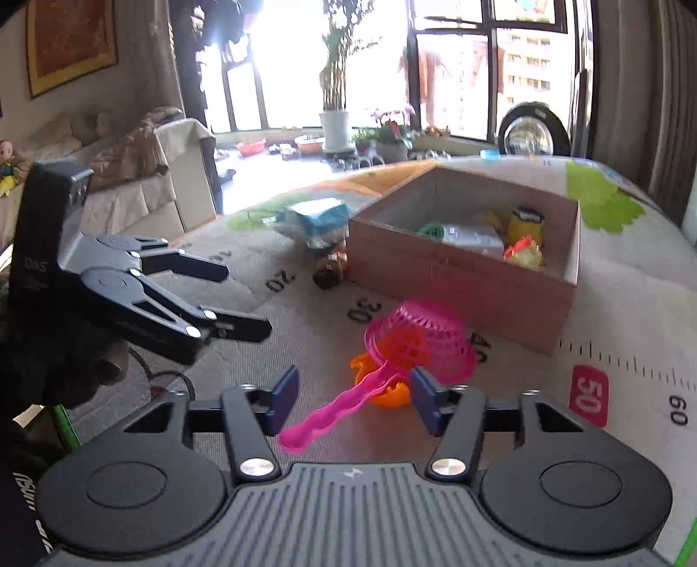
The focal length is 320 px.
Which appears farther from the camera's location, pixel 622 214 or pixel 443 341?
pixel 622 214

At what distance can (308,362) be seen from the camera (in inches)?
9.76

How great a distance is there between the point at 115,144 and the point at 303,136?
2114 mm

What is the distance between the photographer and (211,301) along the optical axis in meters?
0.315

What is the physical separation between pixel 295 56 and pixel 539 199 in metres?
3.404

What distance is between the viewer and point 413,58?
2.185 m

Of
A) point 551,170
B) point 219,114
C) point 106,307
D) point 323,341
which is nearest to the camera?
point 106,307

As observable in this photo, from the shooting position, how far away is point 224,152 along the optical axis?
3.409 meters

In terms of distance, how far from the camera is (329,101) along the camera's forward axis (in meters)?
2.503

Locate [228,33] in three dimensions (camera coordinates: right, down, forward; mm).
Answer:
(-1105, -2309, 1994)

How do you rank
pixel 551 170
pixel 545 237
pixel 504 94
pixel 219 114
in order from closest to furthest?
pixel 545 237 < pixel 551 170 < pixel 504 94 < pixel 219 114

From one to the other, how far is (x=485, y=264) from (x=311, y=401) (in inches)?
6.26

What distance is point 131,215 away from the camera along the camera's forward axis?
4.155 feet

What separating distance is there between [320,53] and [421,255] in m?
3.062

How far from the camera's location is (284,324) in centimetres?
28.5

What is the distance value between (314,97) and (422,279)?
334.9 centimetres

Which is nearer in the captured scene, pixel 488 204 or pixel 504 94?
pixel 488 204

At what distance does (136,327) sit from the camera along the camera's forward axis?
14.1cm

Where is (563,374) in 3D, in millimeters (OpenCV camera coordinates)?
(164, 62, 211)

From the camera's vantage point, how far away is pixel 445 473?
0.179 ft

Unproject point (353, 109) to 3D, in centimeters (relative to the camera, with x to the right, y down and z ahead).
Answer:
(-1.2, -171.2, 263.3)

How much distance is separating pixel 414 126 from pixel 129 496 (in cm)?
295.5
